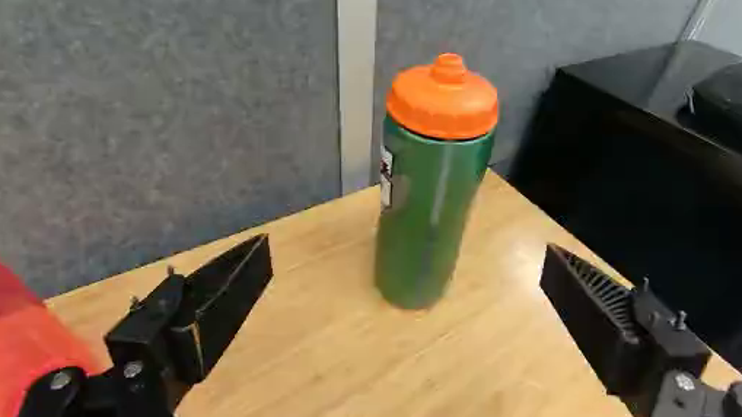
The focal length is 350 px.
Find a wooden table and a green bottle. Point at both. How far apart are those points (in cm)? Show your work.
Wooden table: pixel (363, 406), depth ≈ 25.3 cm
Green bottle: pixel (430, 209), depth ≈ 23.4 cm
Gap across the image ≈ 15.3 cm
Depth gap = 25.3 − 23.4 = 1.9 cm
Distance = √(gap across the image² + depth gap²) = √(15.3² + 1.9²) = 15.4 cm
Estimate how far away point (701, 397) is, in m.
0.10
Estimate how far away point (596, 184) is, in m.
0.55
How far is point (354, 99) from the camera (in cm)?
38.4
